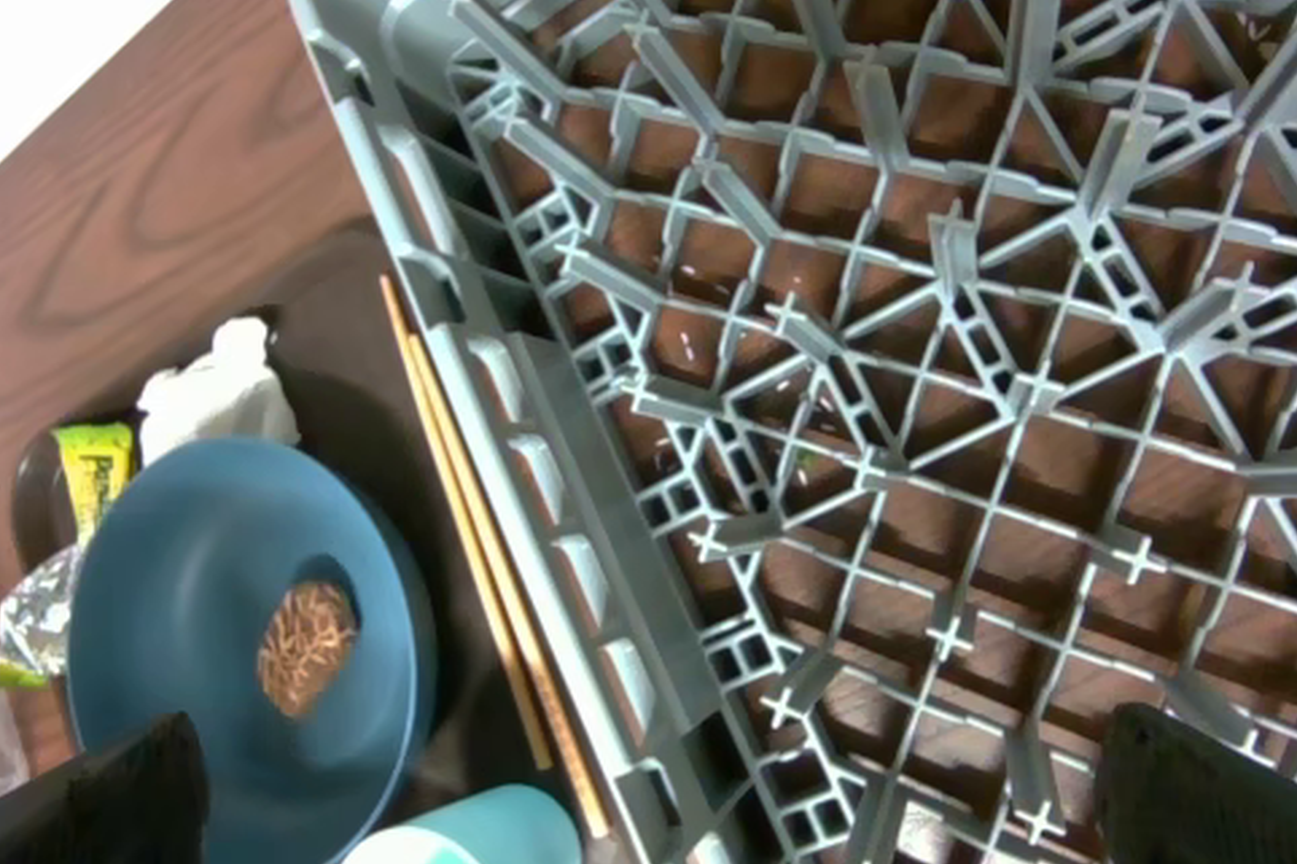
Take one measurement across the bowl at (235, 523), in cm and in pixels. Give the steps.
True size ≈ 19.4 cm
Edges: (119, 498), (384, 806)
Size in the image = √((384 - 119)² + (806 - 498)²) = 406 px
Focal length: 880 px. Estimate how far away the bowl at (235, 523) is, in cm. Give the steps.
Depth = focal length · true size / size in the image = 880 · 19.4 / 406 = 42.0 cm
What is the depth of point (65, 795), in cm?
7.2
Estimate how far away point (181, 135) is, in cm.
47.8
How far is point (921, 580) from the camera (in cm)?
32.7
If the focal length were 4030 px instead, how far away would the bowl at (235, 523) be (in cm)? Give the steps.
Depth = focal length · true size / size in the image = 4030 · 19.4 / 406 = 192.6 cm
